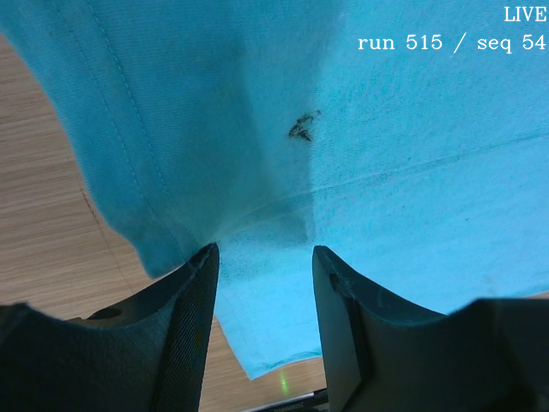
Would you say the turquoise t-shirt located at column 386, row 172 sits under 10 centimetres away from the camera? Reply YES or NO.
NO
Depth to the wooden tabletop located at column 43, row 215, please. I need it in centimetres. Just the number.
11.9
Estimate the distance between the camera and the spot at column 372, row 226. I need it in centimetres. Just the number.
16.3
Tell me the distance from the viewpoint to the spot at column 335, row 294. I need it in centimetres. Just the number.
9.7
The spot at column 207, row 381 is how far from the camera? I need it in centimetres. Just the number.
27.3
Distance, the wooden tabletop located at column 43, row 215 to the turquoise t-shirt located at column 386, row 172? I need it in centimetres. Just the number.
13.1
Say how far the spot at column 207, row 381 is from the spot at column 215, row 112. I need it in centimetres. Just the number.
24.4
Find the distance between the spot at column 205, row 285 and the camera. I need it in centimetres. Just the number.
11.3
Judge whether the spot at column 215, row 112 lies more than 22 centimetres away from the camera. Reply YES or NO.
NO
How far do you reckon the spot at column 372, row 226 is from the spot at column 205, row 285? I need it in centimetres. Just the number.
8.8
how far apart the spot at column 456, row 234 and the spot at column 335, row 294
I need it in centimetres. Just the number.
12.0
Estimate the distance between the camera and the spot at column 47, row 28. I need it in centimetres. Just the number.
8.0
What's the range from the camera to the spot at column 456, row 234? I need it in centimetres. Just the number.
18.4
